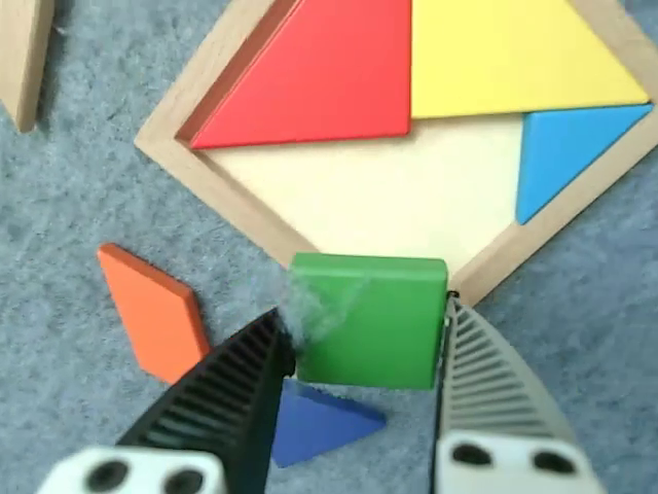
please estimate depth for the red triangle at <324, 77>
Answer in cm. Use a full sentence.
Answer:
In this image, the depth of the red triangle at <324, 77> is roughly 14 cm.
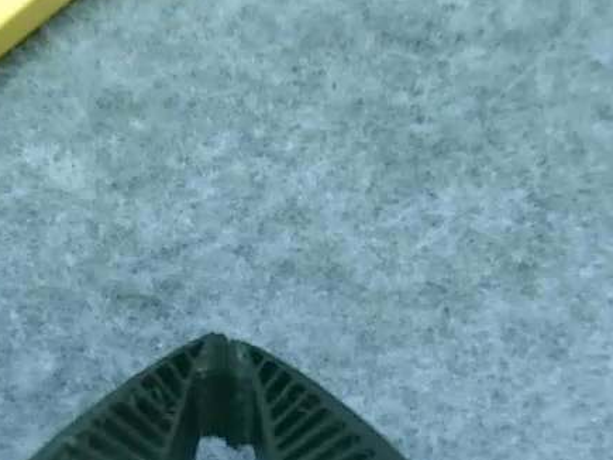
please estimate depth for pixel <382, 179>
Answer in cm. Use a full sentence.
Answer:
In this image, the depth of pixel <382, 179> is roughly 14 cm.
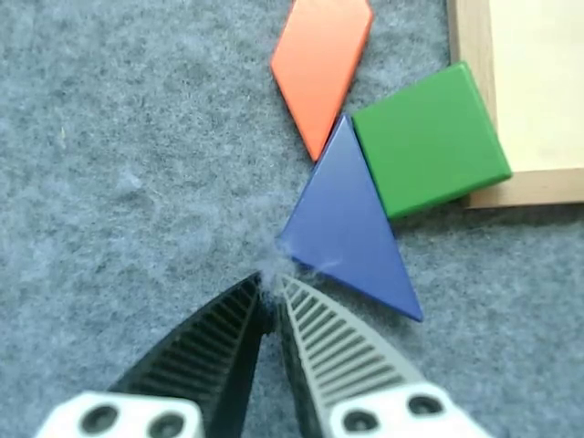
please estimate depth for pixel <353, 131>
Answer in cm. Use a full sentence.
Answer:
In this image, the depth of pixel <353, 131> is roughly 12 cm.
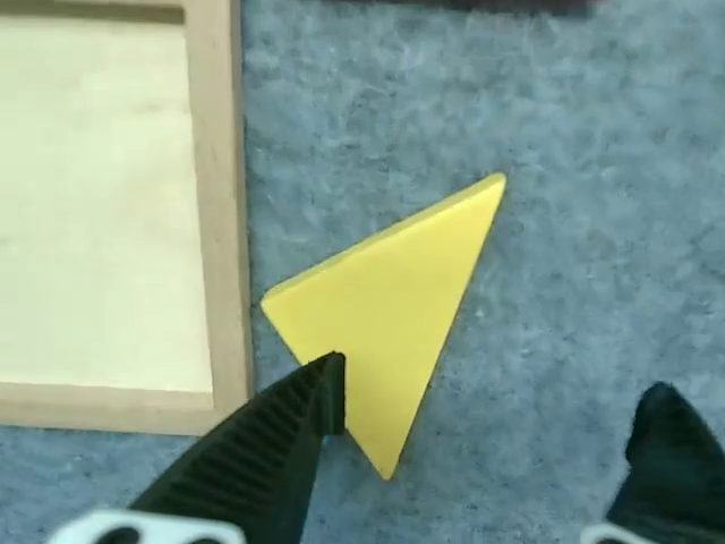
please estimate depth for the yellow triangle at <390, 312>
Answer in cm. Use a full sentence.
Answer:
In this image, the depth of the yellow triangle at <390, 312> is roughly 13 cm.
